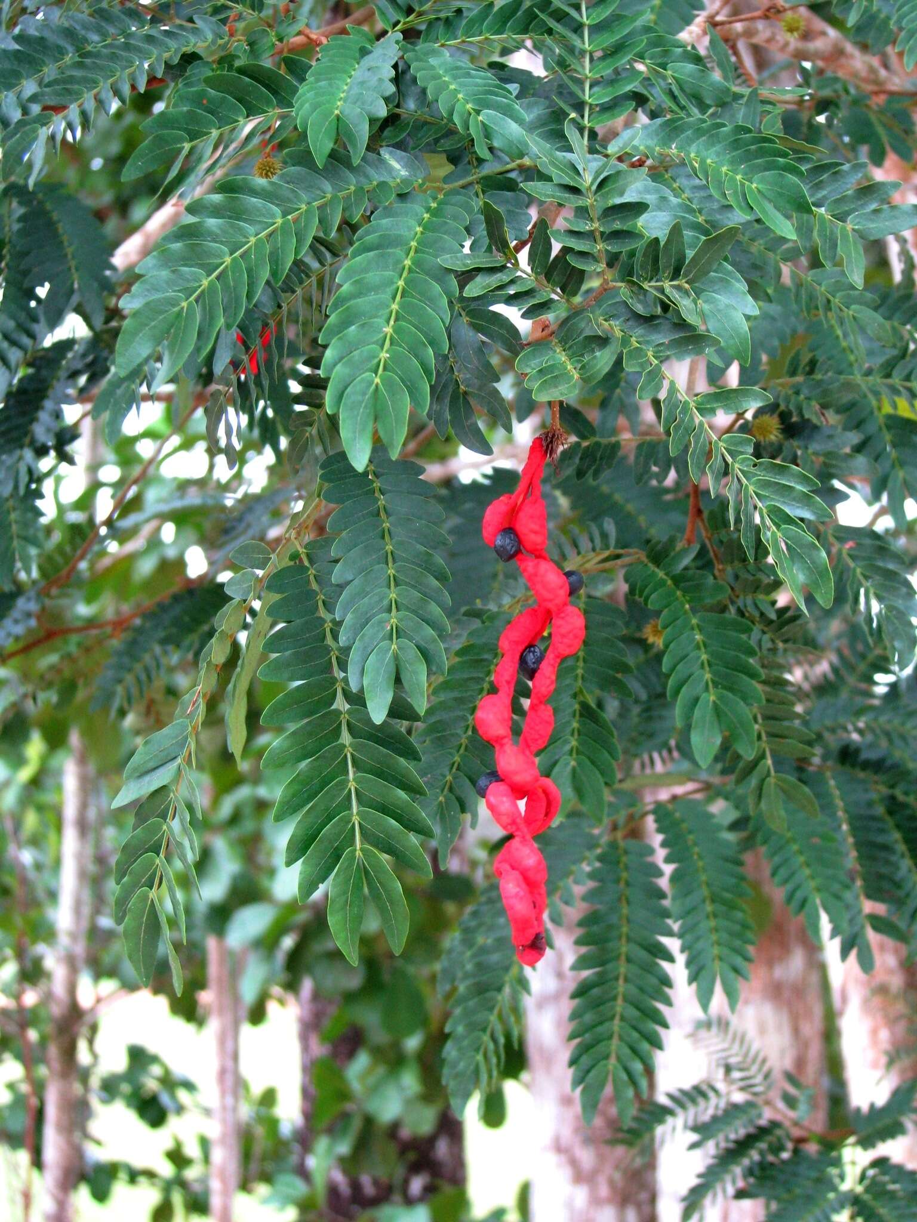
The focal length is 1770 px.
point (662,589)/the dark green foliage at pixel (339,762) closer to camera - The dark green foliage at pixel (339,762)
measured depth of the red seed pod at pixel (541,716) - 46.3 centimetres
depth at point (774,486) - 47.0 centimetres
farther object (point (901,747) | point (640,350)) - Point (901,747)
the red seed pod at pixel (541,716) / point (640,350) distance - 9.9 centimetres
